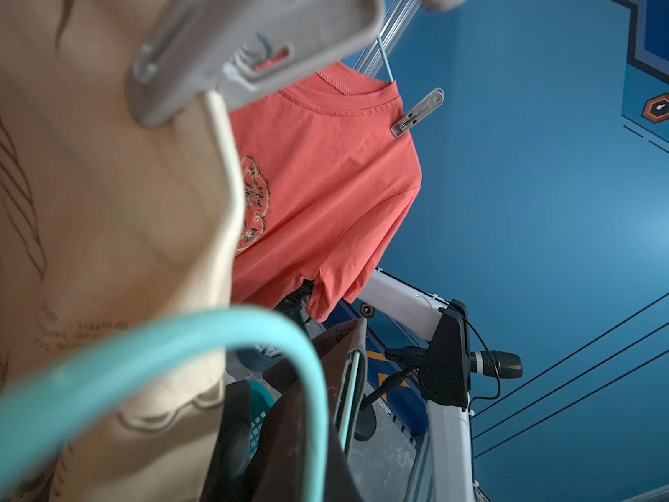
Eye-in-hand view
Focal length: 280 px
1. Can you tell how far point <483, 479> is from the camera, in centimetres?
74.6
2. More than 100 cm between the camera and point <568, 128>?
No.
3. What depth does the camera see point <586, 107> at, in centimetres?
57.9
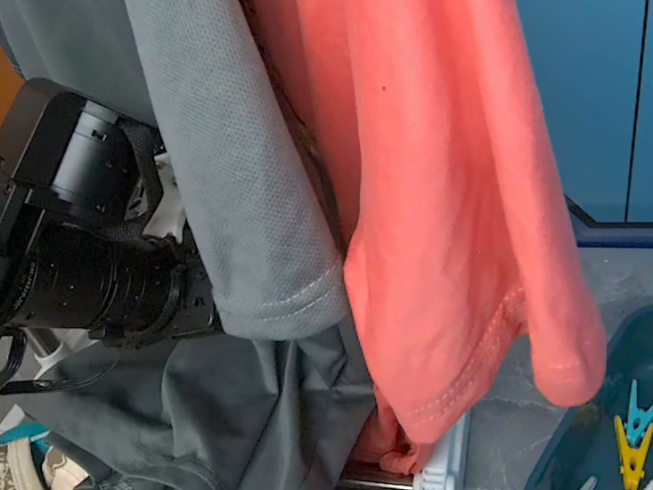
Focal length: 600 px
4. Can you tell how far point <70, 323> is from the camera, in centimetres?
36.9
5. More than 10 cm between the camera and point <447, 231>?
Yes.
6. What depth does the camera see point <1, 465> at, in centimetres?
47.0
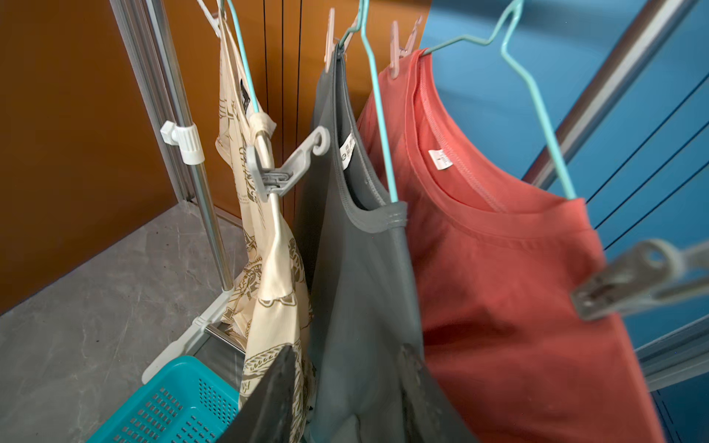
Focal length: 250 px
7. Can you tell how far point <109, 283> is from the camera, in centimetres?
58.1
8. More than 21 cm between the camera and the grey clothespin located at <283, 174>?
No.
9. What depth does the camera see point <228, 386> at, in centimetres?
38.3
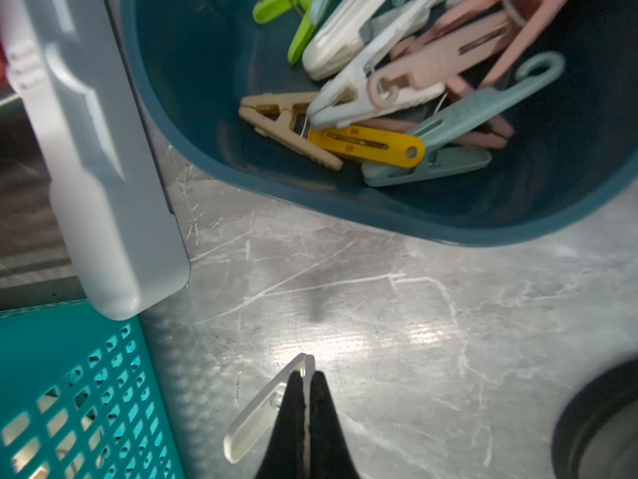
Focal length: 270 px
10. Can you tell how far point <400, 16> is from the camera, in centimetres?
10.9
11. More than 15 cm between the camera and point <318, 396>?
No.
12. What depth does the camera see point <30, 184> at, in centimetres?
17.4
